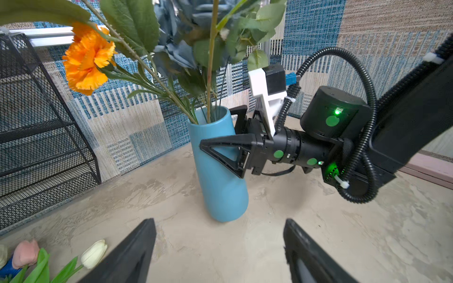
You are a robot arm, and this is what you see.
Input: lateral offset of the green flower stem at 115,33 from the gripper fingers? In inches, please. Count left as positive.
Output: 3.8
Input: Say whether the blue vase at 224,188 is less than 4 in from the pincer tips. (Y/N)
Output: N
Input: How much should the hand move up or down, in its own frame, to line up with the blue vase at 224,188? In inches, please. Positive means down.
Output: 5.1
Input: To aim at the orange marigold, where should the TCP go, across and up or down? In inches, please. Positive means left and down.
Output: [4.9, -3.4]
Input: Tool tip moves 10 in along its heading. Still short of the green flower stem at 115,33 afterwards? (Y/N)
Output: N
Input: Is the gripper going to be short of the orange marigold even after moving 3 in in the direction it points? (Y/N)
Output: Y
